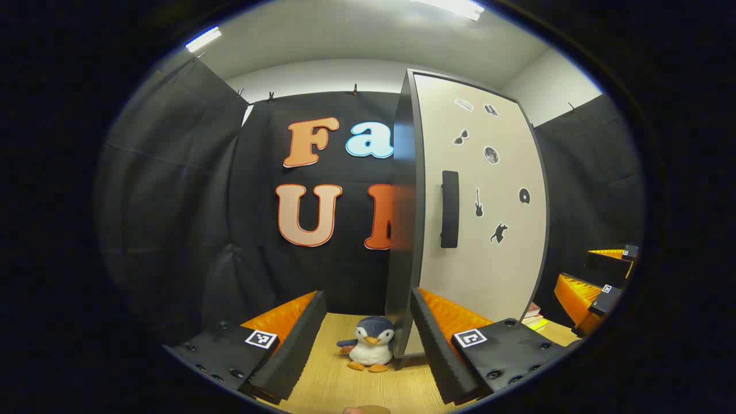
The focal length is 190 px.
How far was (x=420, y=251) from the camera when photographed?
307 mm

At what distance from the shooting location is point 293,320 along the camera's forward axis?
0.291ft

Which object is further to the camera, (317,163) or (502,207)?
(317,163)

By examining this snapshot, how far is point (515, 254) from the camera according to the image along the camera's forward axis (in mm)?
292

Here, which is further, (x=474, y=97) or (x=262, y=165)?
(x=262, y=165)

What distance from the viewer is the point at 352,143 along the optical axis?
82.0 cm

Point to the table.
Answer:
[345, 385]

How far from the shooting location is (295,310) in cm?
10.3

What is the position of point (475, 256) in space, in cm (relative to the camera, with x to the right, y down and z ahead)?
(20.7, 10.6, 29.5)

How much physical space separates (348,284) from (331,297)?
0.114 meters

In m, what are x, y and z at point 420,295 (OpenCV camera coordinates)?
(0.043, 0.080, 0.128)

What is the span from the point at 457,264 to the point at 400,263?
15.3cm

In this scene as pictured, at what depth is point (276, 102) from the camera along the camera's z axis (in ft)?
2.809

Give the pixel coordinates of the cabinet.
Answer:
[405, 229]

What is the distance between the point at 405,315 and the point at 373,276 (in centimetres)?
42.8

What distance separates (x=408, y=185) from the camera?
1.274ft

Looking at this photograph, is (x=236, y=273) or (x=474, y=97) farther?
(x=236, y=273)

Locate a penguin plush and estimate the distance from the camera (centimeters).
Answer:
(368, 345), 34.2 centimeters

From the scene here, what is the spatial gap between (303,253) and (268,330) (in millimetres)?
717

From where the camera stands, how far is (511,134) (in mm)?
318
